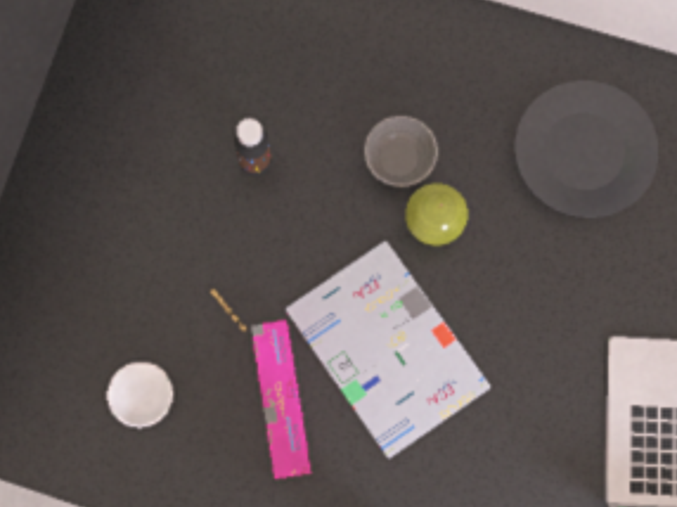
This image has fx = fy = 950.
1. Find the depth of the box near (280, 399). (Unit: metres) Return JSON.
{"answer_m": 1.19}
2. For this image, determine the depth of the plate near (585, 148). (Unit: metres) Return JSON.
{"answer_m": 1.31}
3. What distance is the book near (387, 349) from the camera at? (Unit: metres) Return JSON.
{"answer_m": 1.24}
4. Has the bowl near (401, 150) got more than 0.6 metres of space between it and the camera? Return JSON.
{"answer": true}
